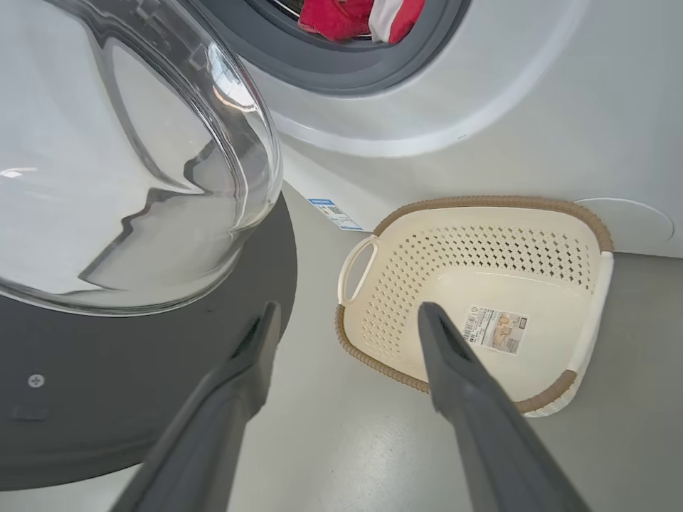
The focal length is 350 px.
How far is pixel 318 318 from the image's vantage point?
2.277 feet

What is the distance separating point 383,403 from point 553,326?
261 mm

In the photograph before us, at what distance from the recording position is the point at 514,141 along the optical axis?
0.335 meters

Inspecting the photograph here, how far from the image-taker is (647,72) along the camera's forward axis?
0.232 meters

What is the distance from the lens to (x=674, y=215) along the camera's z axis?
32.7cm

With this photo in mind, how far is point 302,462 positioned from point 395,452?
16.9 cm

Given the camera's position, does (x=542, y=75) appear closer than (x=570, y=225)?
Yes

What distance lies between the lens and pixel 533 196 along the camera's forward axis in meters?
0.389

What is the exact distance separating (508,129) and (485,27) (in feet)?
0.287

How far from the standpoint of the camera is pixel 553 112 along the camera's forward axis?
29.1 centimetres

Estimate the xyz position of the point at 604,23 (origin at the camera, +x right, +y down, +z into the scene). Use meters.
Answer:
(0.163, -0.144, 0.220)

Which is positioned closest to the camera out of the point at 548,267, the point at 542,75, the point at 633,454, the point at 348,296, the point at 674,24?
the point at 674,24

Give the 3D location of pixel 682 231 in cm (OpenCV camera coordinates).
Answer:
(33.8, -2.5, 33.9)

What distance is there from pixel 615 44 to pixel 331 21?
0.287m

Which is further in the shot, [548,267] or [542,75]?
[548,267]

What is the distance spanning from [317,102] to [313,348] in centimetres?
42.7

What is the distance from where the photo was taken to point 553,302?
0.448 metres

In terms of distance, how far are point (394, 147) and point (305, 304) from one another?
0.415 metres

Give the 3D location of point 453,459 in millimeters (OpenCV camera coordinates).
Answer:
(144, 261, 425)

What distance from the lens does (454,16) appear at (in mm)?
279

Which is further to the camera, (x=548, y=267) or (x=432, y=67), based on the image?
(x=548, y=267)

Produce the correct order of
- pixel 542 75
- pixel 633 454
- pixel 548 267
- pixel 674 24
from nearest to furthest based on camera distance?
pixel 674 24 → pixel 542 75 → pixel 633 454 → pixel 548 267

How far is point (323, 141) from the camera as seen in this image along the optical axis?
482 mm
